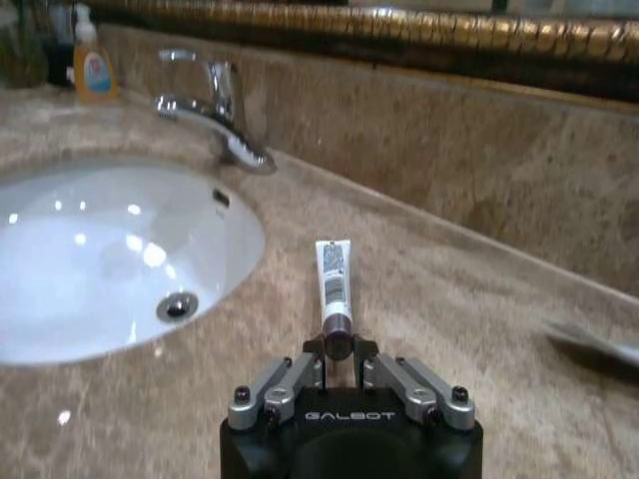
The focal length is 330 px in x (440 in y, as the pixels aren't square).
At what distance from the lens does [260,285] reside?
300 mm

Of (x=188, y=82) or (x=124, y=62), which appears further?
(x=124, y=62)

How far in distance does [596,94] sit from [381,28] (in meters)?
0.229

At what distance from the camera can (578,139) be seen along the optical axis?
311mm

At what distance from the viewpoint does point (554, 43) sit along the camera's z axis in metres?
0.300

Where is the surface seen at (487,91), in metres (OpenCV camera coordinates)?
(0.180, -0.125, 0.353)

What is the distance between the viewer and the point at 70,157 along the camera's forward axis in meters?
0.556

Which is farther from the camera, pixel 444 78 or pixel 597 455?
pixel 444 78

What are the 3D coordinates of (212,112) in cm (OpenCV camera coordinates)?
(-16.5, -14.7, 48.2)

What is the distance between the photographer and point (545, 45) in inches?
12.02

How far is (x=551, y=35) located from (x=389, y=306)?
243 millimetres

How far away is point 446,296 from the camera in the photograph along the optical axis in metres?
0.302

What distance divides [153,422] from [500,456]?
0.208 metres

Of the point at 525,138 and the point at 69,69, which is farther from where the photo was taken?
the point at 69,69

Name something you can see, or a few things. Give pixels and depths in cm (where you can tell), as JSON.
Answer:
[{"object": "small white tube", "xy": [331, 280], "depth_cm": 24.3}, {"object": "drain", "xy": [177, 304]}]

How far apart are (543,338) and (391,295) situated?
0.125 metres

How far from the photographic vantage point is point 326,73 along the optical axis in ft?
1.580

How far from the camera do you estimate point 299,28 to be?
49.0 centimetres
